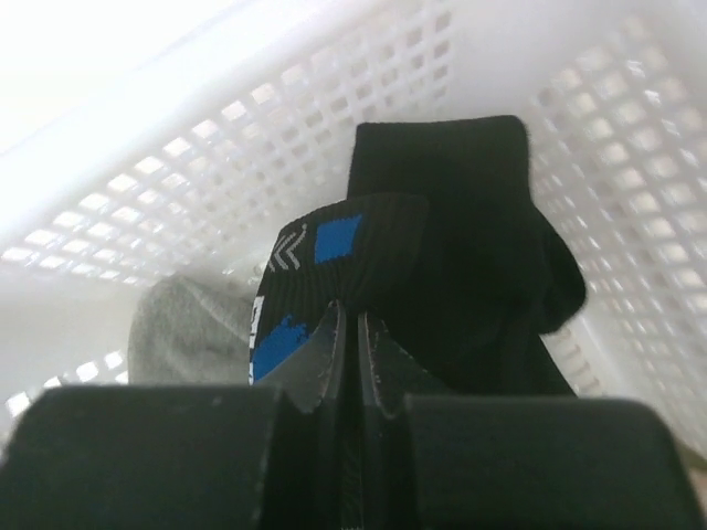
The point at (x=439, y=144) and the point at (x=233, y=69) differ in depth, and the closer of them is the point at (x=233, y=69).
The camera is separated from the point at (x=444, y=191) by 18 cm.
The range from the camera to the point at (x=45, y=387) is 16 cm.
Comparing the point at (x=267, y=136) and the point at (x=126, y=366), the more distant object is the point at (x=126, y=366).
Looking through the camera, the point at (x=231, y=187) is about 17 cm away.
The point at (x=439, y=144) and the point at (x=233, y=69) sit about 9 cm from each other.
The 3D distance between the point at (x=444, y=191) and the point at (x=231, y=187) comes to 9 cm.
